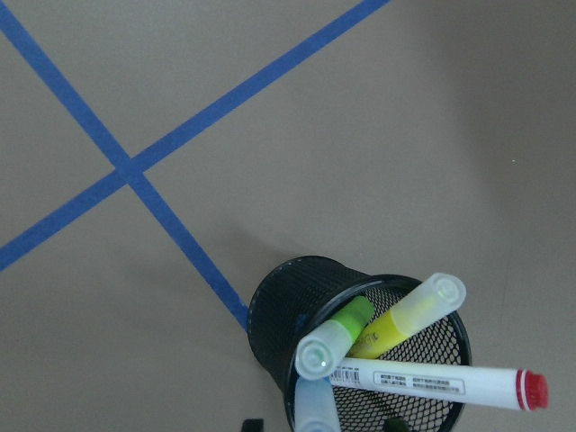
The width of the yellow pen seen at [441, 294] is 0.015 meters.
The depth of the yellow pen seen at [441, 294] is 0.162 meters.
